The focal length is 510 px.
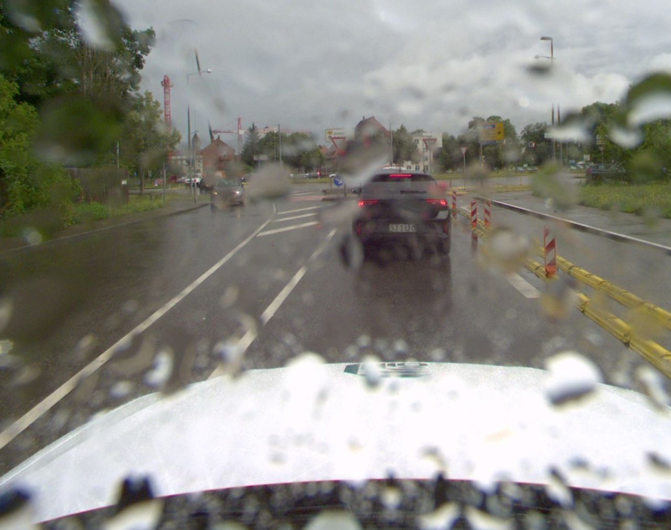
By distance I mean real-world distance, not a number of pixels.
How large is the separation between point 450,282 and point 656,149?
25.5 metres

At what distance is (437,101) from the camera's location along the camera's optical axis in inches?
1008

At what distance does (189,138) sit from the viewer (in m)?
39.8

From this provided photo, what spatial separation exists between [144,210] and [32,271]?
844cm

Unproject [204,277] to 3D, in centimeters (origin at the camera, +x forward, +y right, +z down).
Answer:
(797, -191, 14)

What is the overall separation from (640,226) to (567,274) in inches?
244

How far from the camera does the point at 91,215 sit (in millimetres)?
19564

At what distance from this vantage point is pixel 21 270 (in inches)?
633

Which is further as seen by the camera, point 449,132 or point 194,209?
point 449,132

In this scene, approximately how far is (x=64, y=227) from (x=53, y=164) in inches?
88.3

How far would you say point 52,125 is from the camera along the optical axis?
23.0 m

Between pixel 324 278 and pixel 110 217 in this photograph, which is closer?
pixel 324 278

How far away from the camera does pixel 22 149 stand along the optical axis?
53.2ft

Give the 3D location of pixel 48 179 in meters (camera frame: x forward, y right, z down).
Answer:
(17.02, -9.13, -2.78)

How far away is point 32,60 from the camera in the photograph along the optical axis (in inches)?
823

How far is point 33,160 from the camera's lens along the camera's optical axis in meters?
16.9

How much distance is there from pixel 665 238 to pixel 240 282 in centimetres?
796

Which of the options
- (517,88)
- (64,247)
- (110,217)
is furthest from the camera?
(517,88)

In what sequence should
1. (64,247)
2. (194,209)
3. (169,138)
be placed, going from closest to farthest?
(64,247) → (194,209) → (169,138)

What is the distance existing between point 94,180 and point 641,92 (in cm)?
2927

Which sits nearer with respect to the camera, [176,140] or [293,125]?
[293,125]

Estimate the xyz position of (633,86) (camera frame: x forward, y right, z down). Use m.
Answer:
(27.90, 17.93, -10.44)

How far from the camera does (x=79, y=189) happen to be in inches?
702
